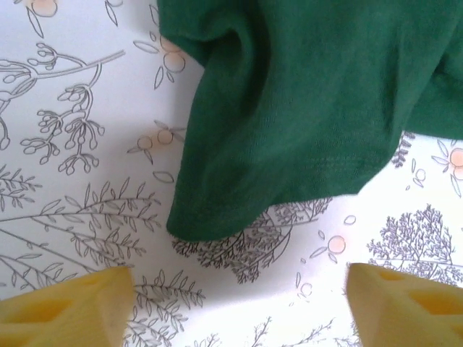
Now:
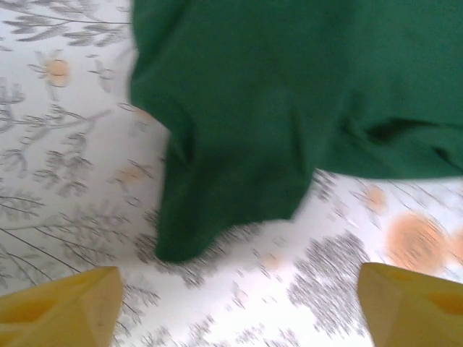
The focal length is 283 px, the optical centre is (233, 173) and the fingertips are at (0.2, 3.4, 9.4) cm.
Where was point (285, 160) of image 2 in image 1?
[373, 115]
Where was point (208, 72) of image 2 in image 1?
out of view
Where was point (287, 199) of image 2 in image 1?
[360, 168]
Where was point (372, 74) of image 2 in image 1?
out of view
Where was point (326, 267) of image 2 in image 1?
[404, 248]
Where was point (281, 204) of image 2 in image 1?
[351, 174]
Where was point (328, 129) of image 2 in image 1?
[428, 68]
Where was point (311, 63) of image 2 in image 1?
out of view
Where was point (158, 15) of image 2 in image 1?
out of view
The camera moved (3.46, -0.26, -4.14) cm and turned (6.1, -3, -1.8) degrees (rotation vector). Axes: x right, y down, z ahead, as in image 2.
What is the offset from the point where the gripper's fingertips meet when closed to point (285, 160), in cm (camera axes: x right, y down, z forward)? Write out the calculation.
Match in image 1: (373, 115)
Lens distortion: small
Corrected for the turn = (373, 115) rotated by (-6.1, 3, 1.8) degrees = (391, 149)
Parallax in x = 391 - 285 = 106 px
Pixels from centre = 391 - 233 = 158 px
Depth = (focal length × move right - pixels from centre × move ahead) / parallax = (283 × 3.46 - 158 × (-4.14)) / 106 = (979.18 - (-654.12)) / 106 = 1633.3 / 106 = 15.4 cm
Right of the camera = (x - centre x) × depth / focal length = (285 - 233) × 15.4 / 283 = 2.8 cm
Down from the camera = (y - centre y) × depth / focal length = (160 - 173) × 15.4 / 283 = -0.7 cm
From the fingertips = (right, down, depth) - fingertips = (2.8, -0.7, 15.4) - (0.2, 3.4, 9.4) = (2.6, -4.1, 6.0) cm
Would closing now pinch that exact spot? no
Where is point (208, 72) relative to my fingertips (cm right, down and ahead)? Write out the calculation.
Match in image 1: out of view, so can't triangulate
Depth ≈ 13.6 cm
Right of the camera = (x - centre x) × depth / focal length = (208 - 233) × 13.6 / 283 = -1.2 cm
Down from the camera = (y - centre y) × depth / focal length = (72 - 173) × 13.6 / 283 = -4.9 cm
From the fingertips = (right, down, depth) - fingertips = (-1.2, -4.9, 13.6) - (0.2, 3.4, 9.4) = (-1.4, -8.3, 4.2) cm
Would closing now pinch that exact spot? no
